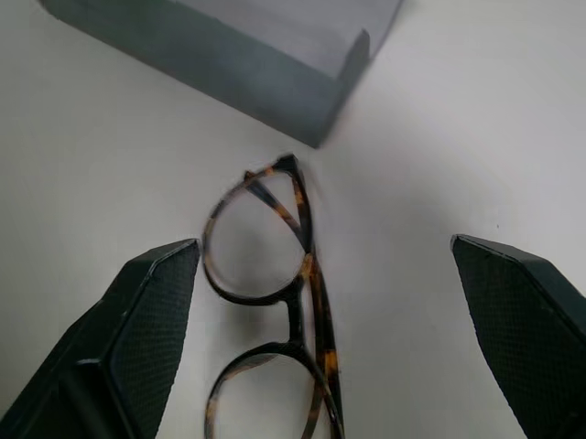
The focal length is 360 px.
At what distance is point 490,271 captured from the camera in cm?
8.2

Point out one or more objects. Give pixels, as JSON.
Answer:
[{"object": "glasses", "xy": [276, 302]}]

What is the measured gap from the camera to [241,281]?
14.2cm

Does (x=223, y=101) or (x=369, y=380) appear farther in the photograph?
(x=223, y=101)

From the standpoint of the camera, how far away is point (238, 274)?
14.3cm

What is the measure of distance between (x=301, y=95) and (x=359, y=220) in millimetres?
59

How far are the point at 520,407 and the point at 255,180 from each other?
119 millimetres

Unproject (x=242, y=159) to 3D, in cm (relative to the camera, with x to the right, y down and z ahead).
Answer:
(-2.1, -2.6, 16.2)

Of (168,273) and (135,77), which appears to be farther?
(135,77)

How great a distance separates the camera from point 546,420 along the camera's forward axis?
0.210 feet

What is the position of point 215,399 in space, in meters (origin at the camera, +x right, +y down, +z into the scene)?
(-0.026, 0.063, 0.126)

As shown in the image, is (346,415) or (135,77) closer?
(346,415)

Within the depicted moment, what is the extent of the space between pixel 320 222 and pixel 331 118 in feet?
0.177

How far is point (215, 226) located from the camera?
0.149m

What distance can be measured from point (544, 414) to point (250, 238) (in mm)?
108

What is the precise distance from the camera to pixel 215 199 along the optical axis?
6.03 inches

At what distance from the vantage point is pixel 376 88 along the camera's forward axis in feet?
0.601

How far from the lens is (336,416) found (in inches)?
4.95
